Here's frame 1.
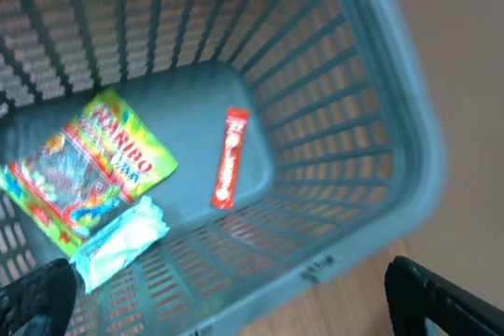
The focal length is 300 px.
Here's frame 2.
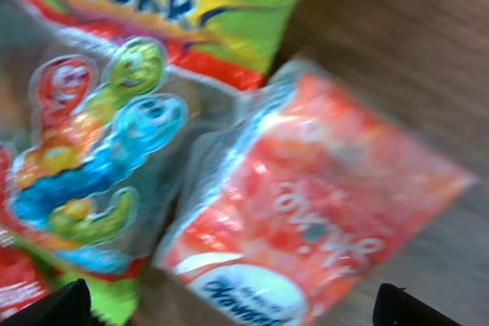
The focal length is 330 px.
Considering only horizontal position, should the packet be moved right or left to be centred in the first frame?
Right

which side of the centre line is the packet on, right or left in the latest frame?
Right

